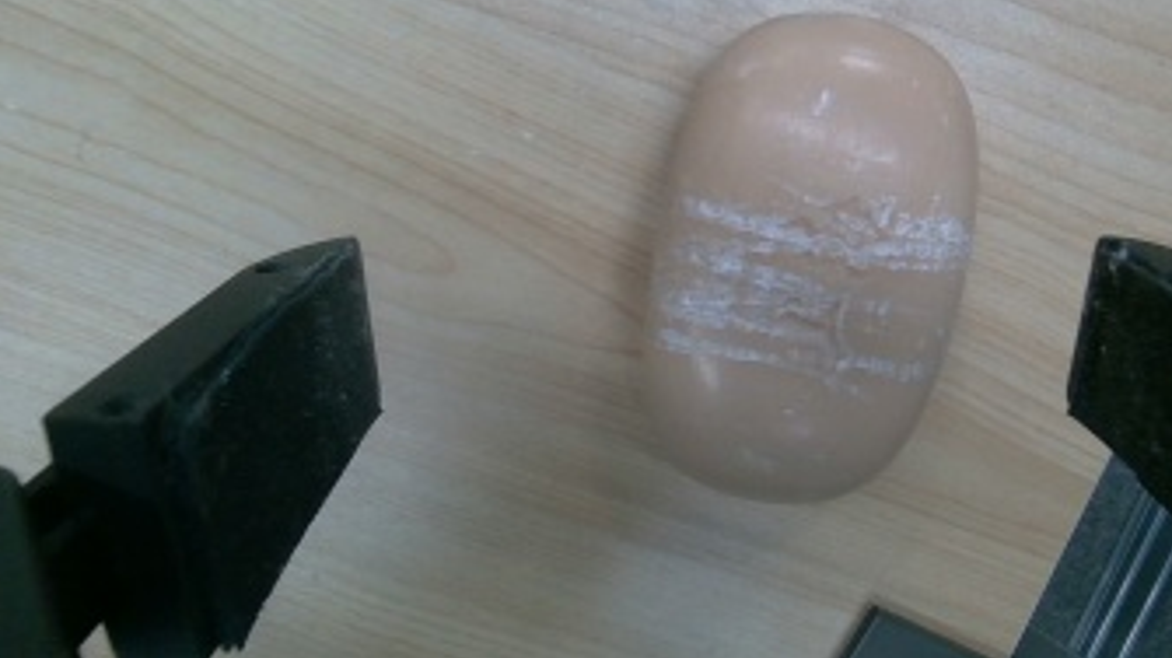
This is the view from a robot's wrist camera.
<question>The peach soap bar seen at <816, 253> less wide than 4 inches?</question>
<answer>Yes.</answer>
<question>Camera-to-peach soap bar seen at <816, 253> range, in inches? Number only.</question>
<answer>5.0</answer>
<question>how long the peach soap bar seen at <816, 253> is, in inches? Number only.</question>
<answer>3.4</answer>
